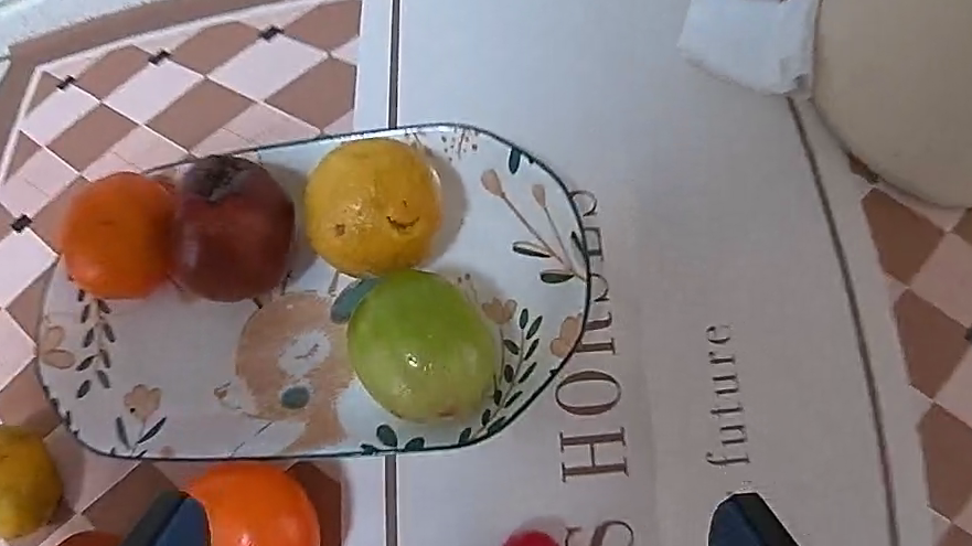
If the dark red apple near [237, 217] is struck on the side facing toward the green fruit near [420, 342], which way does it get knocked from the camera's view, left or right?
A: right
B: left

B

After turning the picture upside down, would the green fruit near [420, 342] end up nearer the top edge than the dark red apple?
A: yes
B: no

A

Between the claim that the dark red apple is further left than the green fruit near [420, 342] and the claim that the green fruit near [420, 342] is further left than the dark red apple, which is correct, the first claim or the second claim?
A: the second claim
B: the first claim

B

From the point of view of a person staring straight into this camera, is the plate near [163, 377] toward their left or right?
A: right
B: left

A

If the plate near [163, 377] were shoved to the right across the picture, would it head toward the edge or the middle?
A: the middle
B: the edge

A

